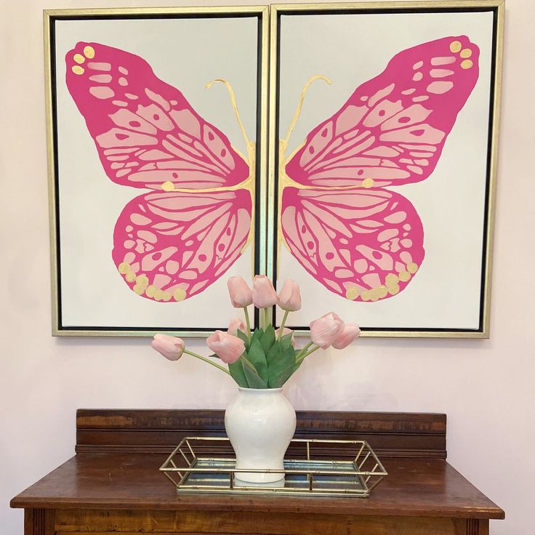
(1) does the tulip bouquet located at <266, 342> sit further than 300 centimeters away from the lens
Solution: Nope.
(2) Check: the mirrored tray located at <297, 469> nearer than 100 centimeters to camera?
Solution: Nope.
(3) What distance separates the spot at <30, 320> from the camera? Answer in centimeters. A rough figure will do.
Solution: Approximately 195 centimeters.
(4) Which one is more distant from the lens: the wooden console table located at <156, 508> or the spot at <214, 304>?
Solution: The spot at <214, 304>.
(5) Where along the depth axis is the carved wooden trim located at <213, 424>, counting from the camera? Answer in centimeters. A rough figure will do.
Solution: Approximately 188 centimeters.
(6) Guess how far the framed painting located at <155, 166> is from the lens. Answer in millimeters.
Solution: Approximately 1917 millimeters.
